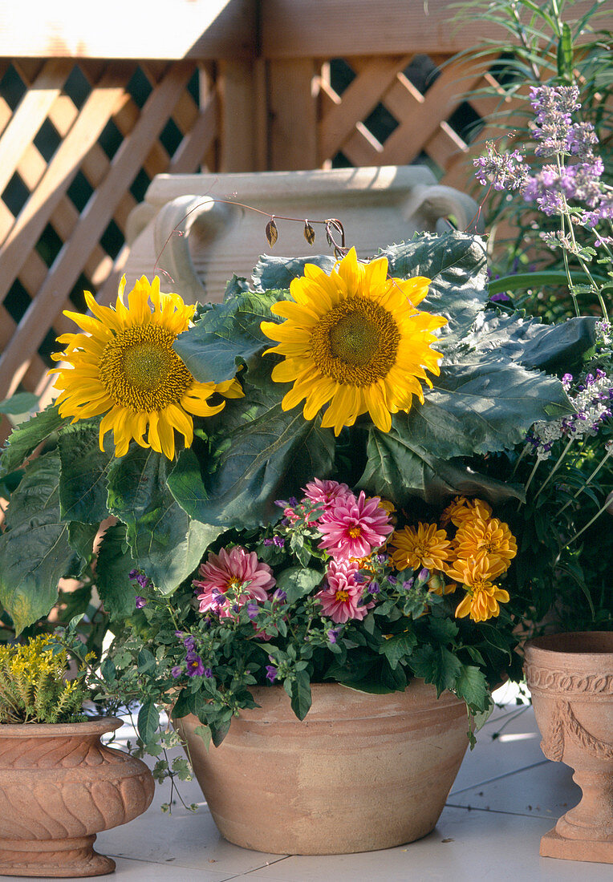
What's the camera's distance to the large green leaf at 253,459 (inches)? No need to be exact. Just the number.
74
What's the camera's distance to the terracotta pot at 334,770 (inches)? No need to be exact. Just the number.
75
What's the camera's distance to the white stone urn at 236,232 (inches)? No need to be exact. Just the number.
96
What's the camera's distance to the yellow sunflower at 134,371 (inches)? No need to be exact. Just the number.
73
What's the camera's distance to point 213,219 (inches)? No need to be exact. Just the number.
95
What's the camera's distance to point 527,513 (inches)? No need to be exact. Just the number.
77
